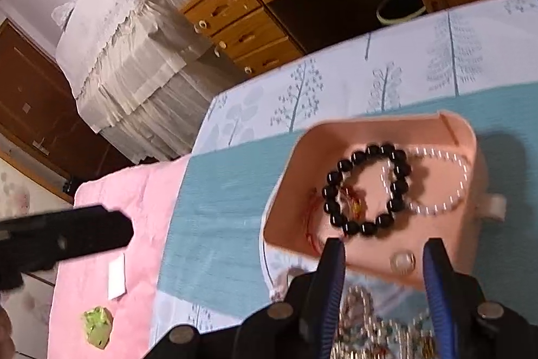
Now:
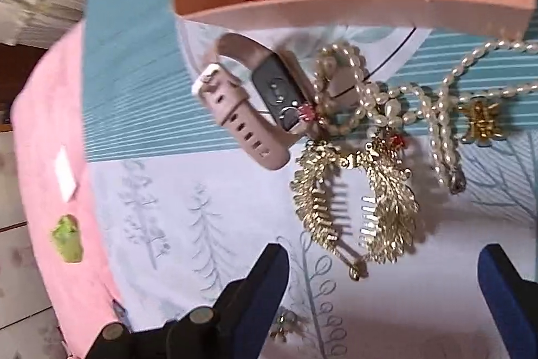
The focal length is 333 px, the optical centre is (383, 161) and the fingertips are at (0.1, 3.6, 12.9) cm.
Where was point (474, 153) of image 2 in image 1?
out of view
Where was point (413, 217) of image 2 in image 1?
out of view
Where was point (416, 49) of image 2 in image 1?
[402, 300]
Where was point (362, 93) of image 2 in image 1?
[366, 321]
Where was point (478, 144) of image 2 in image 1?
out of view
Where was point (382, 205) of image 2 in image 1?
out of view
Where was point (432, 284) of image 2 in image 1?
out of view
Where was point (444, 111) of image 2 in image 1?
[409, 339]
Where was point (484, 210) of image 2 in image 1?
out of view
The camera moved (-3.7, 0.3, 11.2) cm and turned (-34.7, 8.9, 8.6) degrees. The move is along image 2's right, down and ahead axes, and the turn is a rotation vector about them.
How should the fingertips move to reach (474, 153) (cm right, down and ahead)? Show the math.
Match in image 1: out of view, so can't triangulate
Depth by eye ≈ 14.9 cm
Right of the camera = (x - centre x) × depth / focal length = (474 - 383) × 14.9 / 333 = 4.1 cm
Down from the camera = (y - centre y) × depth / focal length = (153 - 161) × 14.9 / 333 = -0.4 cm
Offset = (right, down, depth) - fingertips = (4.1, -0.4, 14.9) - (0.1, 3.6, 12.9) = (4.0, -4.0, 2.0) cm
Between the fingers? no
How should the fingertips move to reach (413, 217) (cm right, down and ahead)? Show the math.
Match in image 1: out of view, so can't triangulate
Depth by eye ≈ 15.2 cm
Right of the camera = (x - centre x) × depth / focal length = (413 - 383) × 15.2 / 333 = 1.4 cm
Down from the camera = (y - centre y) × depth / focal length = (217 - 161) × 15.2 / 333 = 2.6 cm
Offset = (right, down, depth) - fingertips = (1.4, 2.6, 15.2) - (0.1, 3.6, 12.9) = (1.3, -1.0, 2.3) cm
Between the fingers? no
